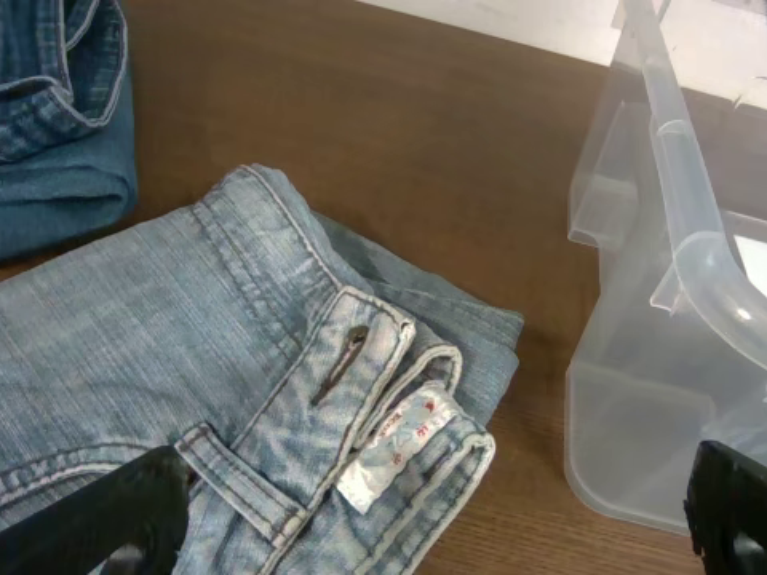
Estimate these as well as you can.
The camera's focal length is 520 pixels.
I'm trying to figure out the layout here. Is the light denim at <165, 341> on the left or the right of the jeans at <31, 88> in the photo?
right
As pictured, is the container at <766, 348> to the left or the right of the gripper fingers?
right
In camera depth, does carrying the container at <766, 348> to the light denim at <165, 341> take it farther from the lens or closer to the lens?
farther
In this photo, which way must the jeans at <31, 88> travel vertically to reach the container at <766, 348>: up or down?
down
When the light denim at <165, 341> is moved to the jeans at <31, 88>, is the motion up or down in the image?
up
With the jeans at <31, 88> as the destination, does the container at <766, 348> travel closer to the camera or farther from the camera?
farther
